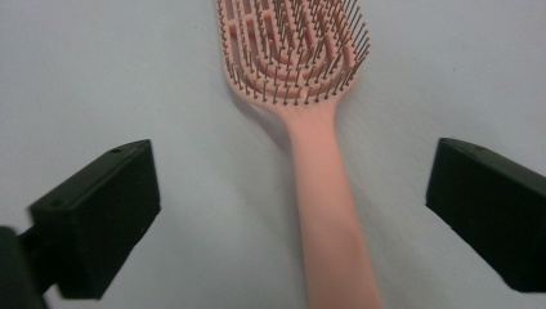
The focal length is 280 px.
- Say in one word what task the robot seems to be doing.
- Grasping
- please estimate depth for the spot at (437, 285)
(in cm) Roughly is fine.
- Estimated at 13 cm.
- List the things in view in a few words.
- Pink hairbrush, black gripper fingers, pale surface
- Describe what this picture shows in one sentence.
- A pink hairbrush with dark bristles lies on a pale grey surface between two black gripper fingers.
- Is the spot at (491, 113) less than 32 cm from the camera?
- Yes
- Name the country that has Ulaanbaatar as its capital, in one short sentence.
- Ulaanbaatar is the capital of Mongolia.
- Estimate the distance from the camera to the pink hairbrush located at (303, 116). (in cm) Roughly is fine.
- Depth: 12 cm.
